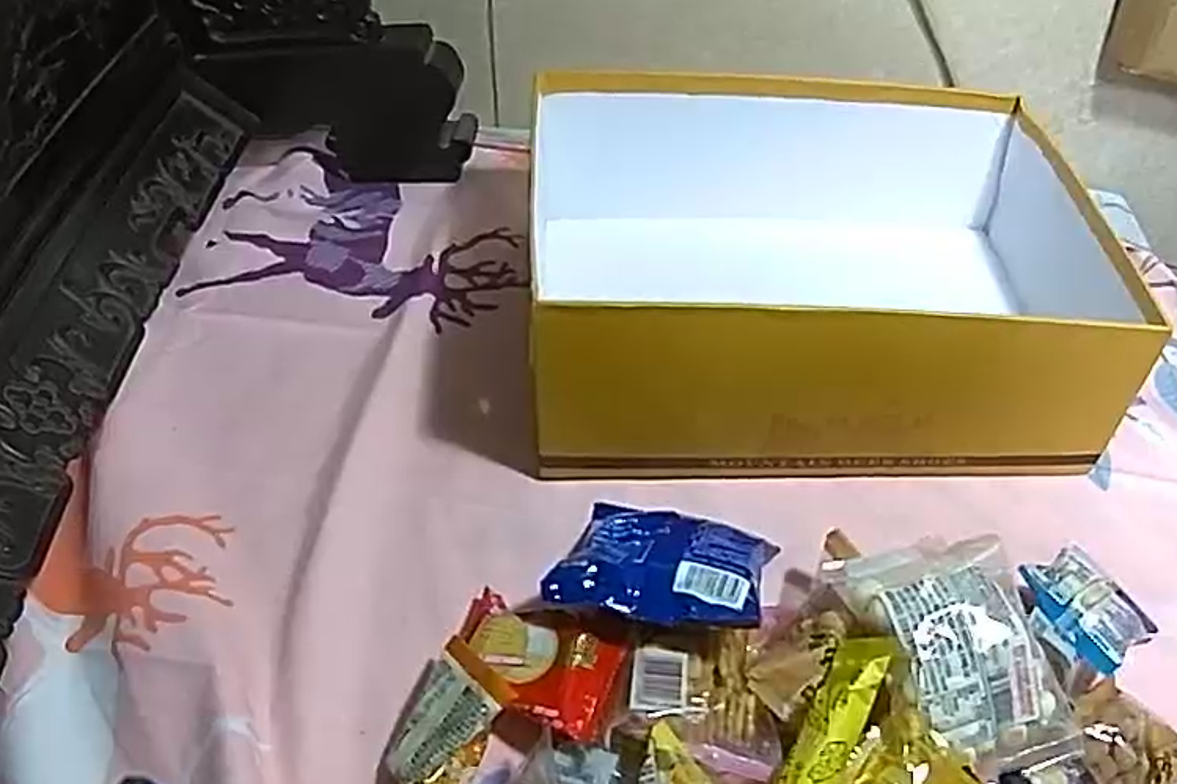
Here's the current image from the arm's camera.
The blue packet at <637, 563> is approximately 81 mm in width.
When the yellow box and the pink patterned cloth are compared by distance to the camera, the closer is the pink patterned cloth.
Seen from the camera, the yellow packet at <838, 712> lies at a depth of 370 mm.
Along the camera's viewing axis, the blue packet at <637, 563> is 405 mm out.
